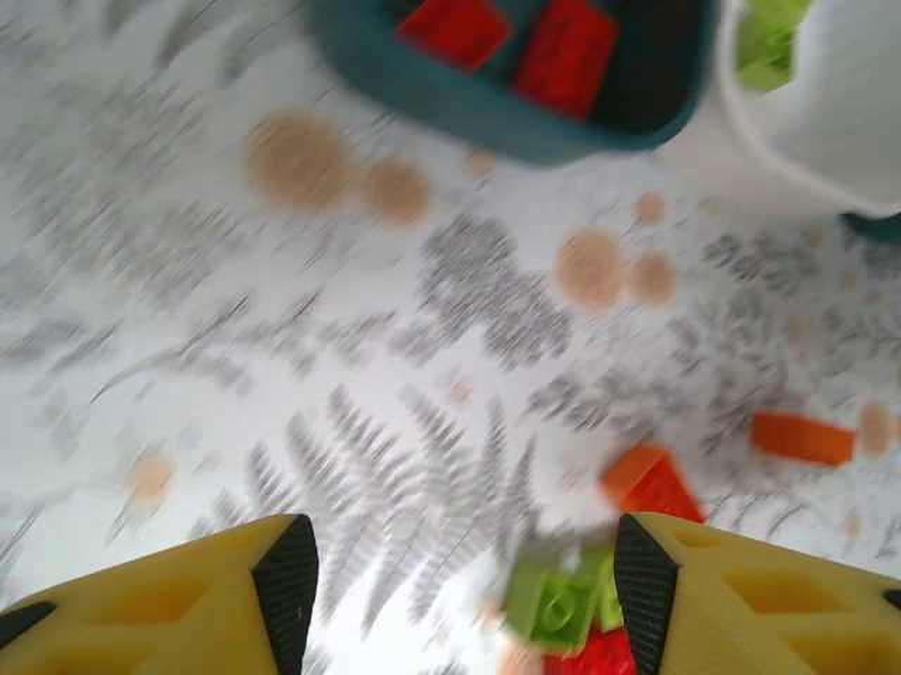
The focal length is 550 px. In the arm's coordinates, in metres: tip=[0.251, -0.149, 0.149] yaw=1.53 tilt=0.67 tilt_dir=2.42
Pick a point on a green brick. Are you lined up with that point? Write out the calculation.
Green brick: pixel (556, 606)
Spot straight below the gripper: (308, 444)
Offset right in the picture ≈ 0.103 m
Offset up in the picture ≈ -0.077 m
Picture right, in the arm's axes = (cos(yaw), sin(yaw)) = (cos(1.53), sin(1.53)) = (0.041, 0.999)
Picture up, in the arm's axes = (-sin(yaw), cos(yaw)) = (-0.999, 0.041)
Move = offset right · picture right + offset up · picture up = 0.103 · (0.041, 0.999) + (-0.077) · (-0.999, 0.041) = (0.081, 0.100) m
Target = tip + move = (0.251, -0.149) + (0.081, 0.100) = (0.332, -0.049) m
Distance to move = √(0.081² + 0.100²) = 0.129 m
Lined up (within 0.02 m)? 0.129 ≥ 0.02, so no
